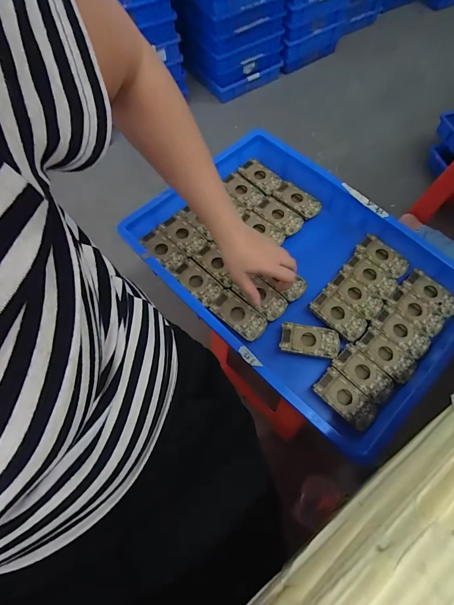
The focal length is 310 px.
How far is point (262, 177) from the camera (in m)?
0.644
